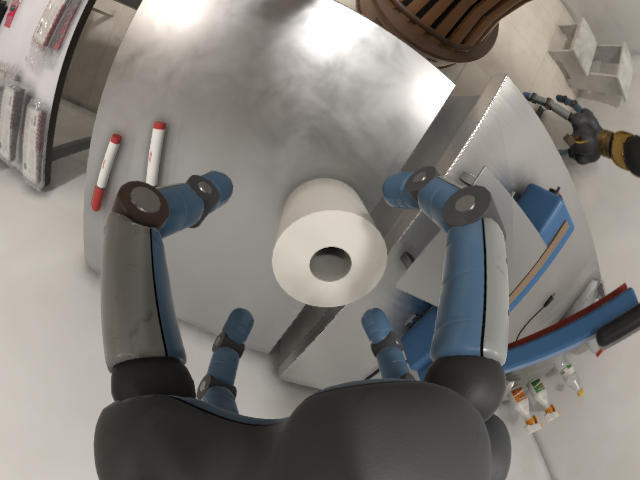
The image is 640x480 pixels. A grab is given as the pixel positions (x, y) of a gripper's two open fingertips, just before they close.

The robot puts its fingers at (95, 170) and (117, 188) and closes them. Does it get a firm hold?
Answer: Yes

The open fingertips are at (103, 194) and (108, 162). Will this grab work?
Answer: No

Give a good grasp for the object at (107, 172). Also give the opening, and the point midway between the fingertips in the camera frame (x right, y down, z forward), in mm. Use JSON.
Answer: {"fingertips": [[97, 166], [117, 182]], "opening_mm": 52, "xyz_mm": [-324, -100, 267]}

